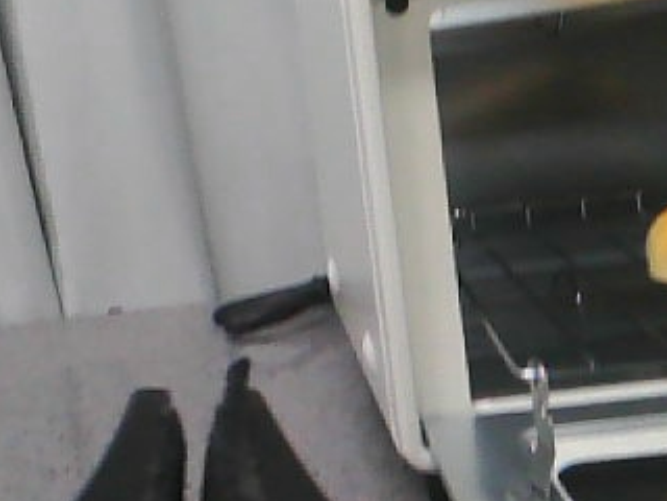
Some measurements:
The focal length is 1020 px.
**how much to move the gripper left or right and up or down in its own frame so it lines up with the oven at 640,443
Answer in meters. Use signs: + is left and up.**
[-0.144, -0.124]

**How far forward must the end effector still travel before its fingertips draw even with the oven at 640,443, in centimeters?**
17.8

